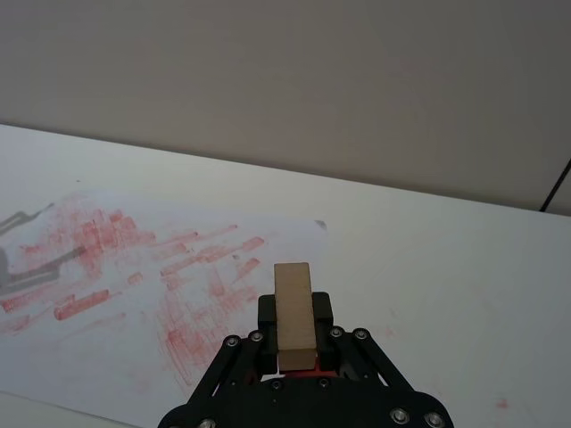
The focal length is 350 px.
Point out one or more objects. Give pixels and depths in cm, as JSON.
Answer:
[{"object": "stamp", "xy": [293, 314], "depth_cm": 15.7}]

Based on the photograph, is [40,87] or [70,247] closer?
[70,247]

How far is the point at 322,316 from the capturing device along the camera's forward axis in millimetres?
154

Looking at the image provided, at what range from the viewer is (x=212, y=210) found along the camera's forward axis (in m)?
0.366

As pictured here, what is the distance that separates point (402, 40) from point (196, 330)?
292 millimetres

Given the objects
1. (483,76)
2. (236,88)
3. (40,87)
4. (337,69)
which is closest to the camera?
(483,76)

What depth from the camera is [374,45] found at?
0.996ft

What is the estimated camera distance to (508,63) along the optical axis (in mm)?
277

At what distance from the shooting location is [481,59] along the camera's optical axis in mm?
282

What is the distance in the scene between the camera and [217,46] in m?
0.353

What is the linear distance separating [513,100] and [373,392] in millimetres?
292

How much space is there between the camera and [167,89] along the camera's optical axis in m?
0.408

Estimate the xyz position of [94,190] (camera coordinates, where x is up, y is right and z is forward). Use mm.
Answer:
(27, -214, 392)

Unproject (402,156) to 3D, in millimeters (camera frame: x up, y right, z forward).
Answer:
(60, 122, 363)

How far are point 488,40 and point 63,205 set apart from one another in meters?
0.431

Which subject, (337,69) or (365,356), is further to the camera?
(337,69)

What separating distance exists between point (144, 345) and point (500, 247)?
1.032 ft

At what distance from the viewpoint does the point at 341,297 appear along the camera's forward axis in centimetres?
29.1
